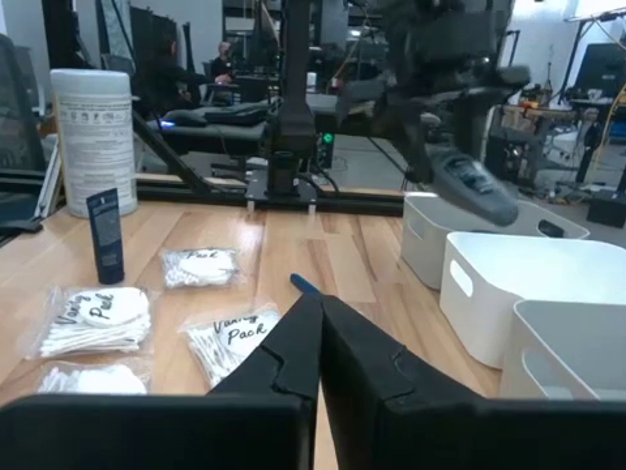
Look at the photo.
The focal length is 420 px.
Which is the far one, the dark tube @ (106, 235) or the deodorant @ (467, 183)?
dark tube
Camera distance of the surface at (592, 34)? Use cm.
410.6
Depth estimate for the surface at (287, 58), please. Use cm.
65.5
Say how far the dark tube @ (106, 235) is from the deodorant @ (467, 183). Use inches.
14.1
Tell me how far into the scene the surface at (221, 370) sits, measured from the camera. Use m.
0.317
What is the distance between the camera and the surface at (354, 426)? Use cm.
7.2
